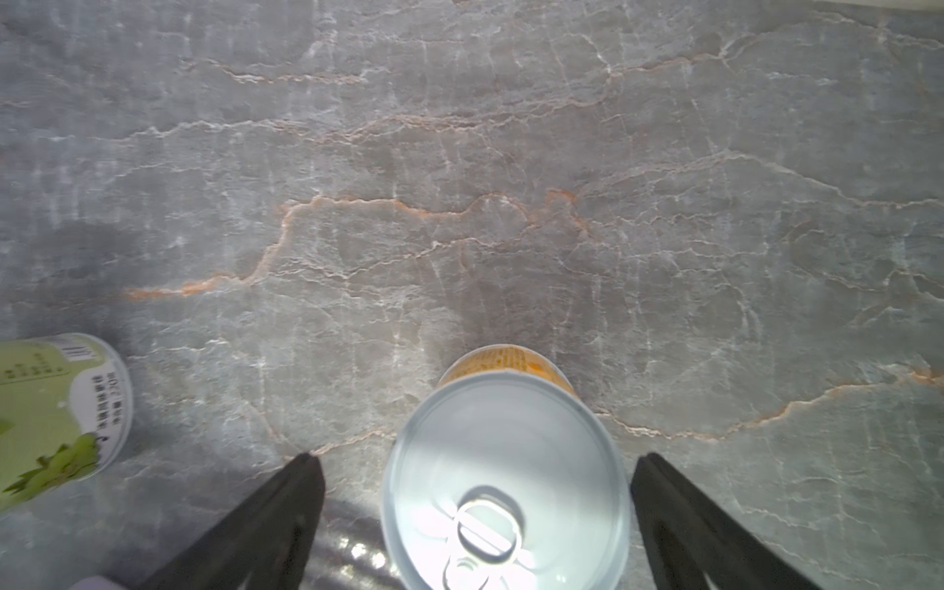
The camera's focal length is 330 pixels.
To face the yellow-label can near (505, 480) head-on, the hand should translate 0.9 centimetres to the right and 0.5 centimetres down.
